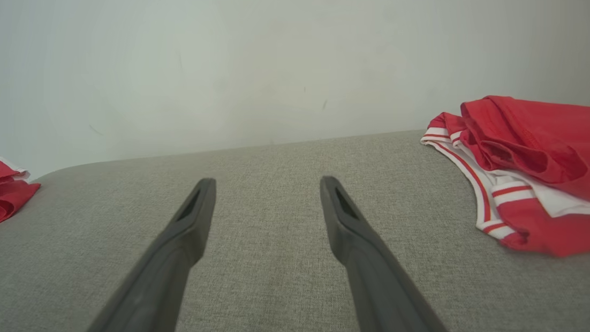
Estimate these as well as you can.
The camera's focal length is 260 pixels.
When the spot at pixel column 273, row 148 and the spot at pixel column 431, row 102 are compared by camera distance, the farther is the spot at pixel column 431, row 102.
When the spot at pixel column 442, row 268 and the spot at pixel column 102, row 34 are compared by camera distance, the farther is the spot at pixel column 102, row 34.
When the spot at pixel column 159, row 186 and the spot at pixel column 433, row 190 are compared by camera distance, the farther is the spot at pixel column 159, row 186.
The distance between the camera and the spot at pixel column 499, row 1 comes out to 361 mm.
